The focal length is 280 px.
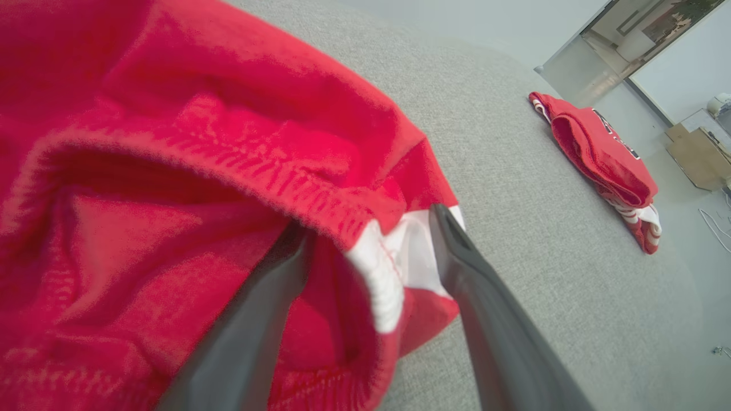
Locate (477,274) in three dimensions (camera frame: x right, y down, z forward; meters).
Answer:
(0.030, 0.021, 0.074)

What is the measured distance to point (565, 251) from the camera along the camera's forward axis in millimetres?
209

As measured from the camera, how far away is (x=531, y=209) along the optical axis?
0.21m

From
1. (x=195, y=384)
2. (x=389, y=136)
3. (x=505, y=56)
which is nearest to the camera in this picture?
(x=195, y=384)

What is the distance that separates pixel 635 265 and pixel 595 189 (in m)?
0.08

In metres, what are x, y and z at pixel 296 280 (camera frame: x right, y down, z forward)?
(-0.020, 0.025, 0.082)

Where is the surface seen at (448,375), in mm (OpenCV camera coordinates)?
(37, 81, 122)

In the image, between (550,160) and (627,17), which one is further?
(627,17)

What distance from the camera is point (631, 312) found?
0.22 metres

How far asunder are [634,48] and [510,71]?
4.62 meters

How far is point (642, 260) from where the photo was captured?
0.27m

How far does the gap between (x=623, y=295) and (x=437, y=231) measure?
0.24 m

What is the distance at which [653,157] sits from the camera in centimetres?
204.4

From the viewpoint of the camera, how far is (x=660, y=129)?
2680mm

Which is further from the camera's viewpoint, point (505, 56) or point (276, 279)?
point (505, 56)

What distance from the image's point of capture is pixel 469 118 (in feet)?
0.80

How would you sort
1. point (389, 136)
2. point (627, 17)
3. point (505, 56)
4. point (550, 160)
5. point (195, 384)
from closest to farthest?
point (195, 384) → point (389, 136) → point (550, 160) → point (505, 56) → point (627, 17)

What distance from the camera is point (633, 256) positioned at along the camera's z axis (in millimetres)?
265

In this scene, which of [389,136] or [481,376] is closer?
[481,376]

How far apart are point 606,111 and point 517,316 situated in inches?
115.26

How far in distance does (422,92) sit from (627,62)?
192.83 inches

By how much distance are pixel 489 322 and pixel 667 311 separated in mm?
340

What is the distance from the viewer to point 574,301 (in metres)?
0.19
